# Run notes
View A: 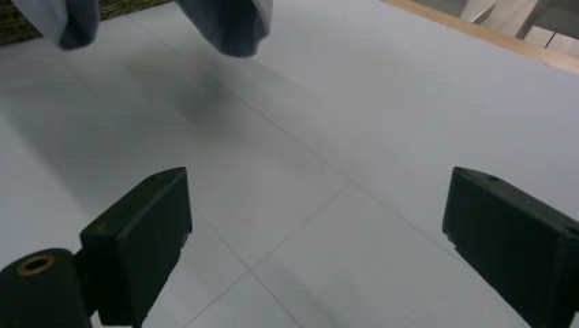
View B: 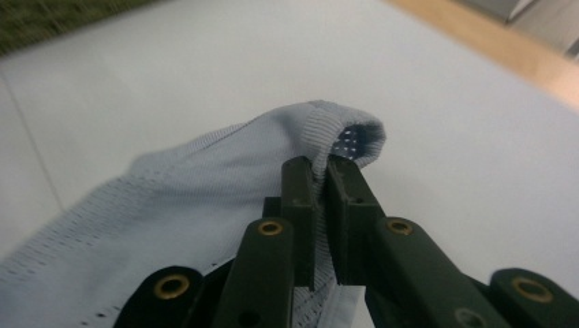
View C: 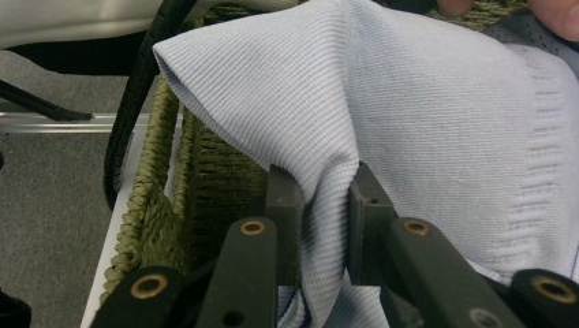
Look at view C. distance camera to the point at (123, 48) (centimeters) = 91.5
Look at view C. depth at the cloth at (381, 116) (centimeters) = 10.8
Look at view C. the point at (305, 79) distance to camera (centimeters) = 9.0
